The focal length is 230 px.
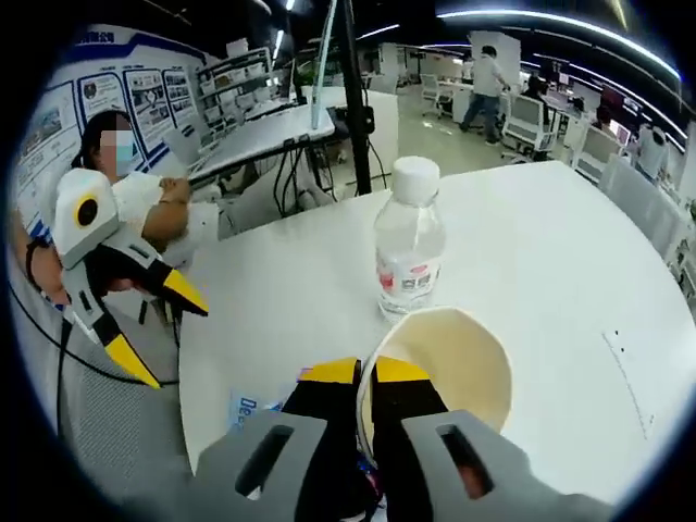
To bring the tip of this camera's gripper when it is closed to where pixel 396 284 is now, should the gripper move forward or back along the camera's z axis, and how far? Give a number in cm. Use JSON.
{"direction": "forward", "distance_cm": 5.6}

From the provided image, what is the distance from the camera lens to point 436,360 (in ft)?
0.387

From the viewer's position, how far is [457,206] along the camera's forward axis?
39.4cm

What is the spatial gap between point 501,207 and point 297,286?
39.8 centimetres

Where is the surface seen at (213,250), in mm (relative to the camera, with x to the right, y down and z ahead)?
(-267, -6, 367)

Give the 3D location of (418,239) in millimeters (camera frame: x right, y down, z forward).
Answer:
(42, -10, 156)

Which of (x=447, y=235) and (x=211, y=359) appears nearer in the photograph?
(x=211, y=359)

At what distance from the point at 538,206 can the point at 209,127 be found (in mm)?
4714

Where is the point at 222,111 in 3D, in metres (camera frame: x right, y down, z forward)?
(-2.554, -2.690, 3.168)

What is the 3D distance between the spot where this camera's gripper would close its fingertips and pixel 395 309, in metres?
0.091

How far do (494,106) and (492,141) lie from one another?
0.556 meters

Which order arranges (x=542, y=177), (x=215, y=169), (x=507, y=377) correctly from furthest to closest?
1. (x=542, y=177)
2. (x=215, y=169)
3. (x=507, y=377)

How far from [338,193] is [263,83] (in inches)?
133.07

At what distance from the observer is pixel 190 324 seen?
0.258 m

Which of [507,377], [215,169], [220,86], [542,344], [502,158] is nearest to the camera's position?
[507,377]

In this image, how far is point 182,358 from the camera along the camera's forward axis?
220 millimetres

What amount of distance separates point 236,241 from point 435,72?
530.4 centimetres

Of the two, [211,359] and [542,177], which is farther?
[542,177]

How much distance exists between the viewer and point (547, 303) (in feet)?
0.764

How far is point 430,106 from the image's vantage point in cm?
377.3

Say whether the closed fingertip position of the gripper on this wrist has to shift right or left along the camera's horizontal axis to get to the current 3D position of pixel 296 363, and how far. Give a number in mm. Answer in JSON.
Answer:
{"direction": "left", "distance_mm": 78}

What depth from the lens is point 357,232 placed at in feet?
1.190

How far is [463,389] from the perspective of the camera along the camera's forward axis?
4.21 inches

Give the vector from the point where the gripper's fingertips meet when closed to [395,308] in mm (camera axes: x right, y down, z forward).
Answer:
(24, -4, 86)

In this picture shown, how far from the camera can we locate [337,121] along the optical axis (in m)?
0.404

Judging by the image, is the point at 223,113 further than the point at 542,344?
Yes

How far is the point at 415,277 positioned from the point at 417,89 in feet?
17.237
